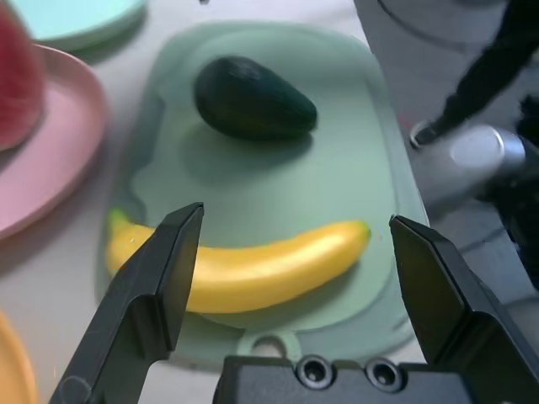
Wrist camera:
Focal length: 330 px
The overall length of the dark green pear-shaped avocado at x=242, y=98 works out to 9cm.
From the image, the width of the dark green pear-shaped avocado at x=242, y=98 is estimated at 5cm.
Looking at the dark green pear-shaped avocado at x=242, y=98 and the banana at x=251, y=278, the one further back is the dark green pear-shaped avocado.
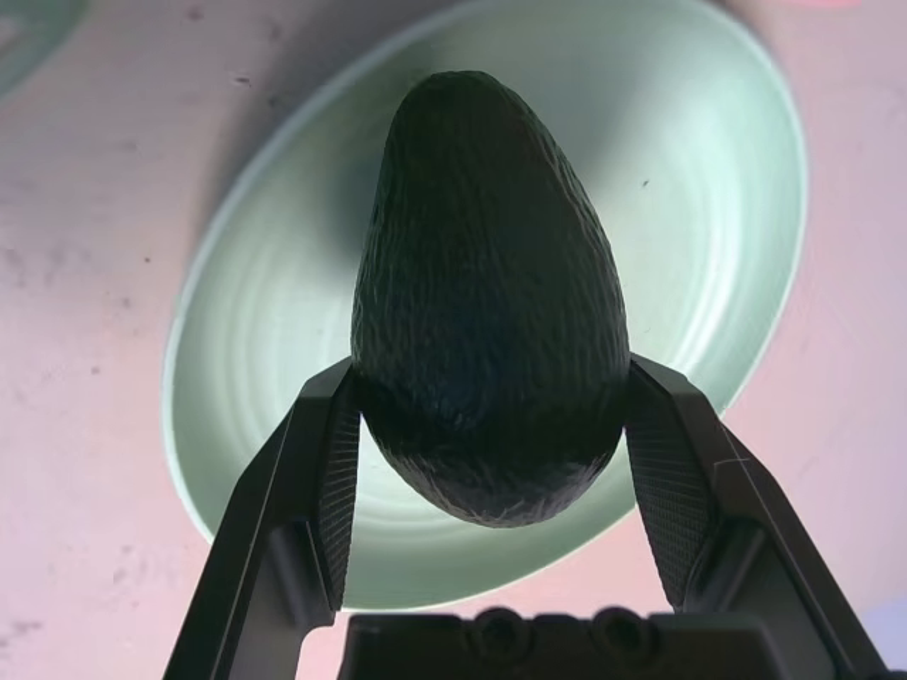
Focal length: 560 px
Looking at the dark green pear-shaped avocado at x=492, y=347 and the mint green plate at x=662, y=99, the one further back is the mint green plate.
